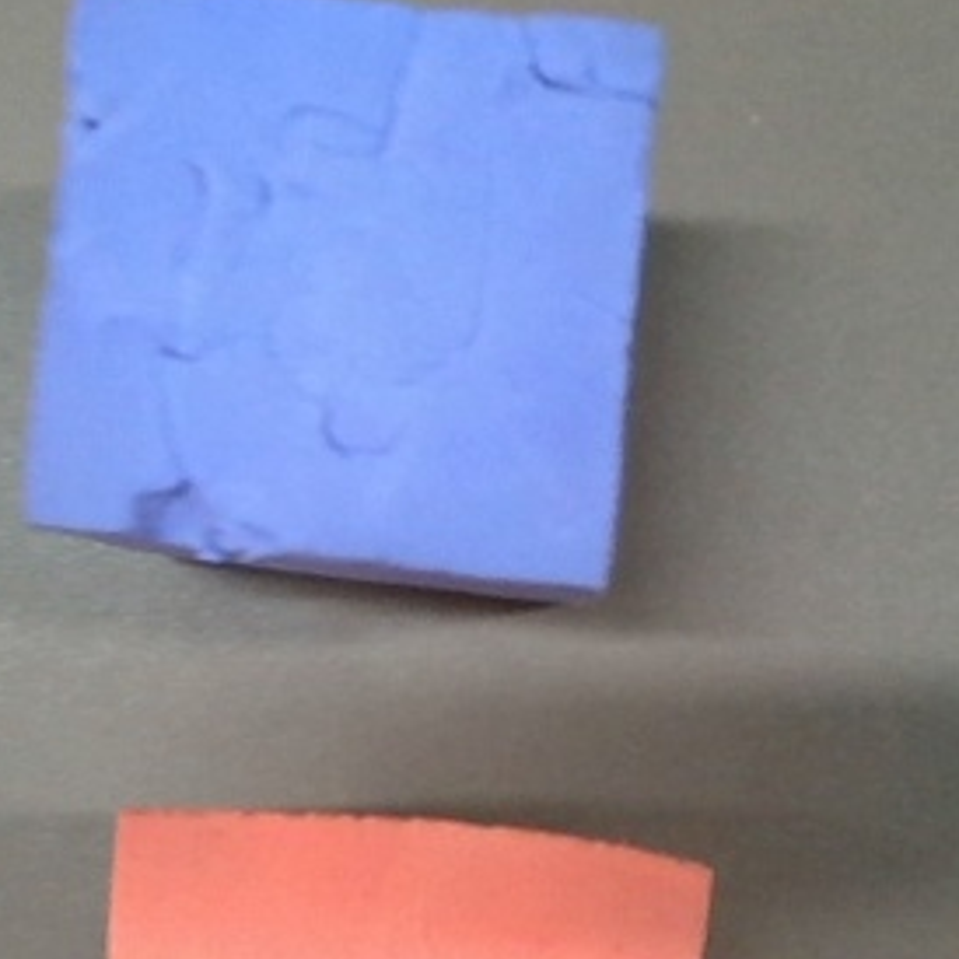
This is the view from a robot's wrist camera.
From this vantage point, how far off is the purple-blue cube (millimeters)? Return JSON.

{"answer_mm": 140}

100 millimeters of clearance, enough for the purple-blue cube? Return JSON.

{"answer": true}

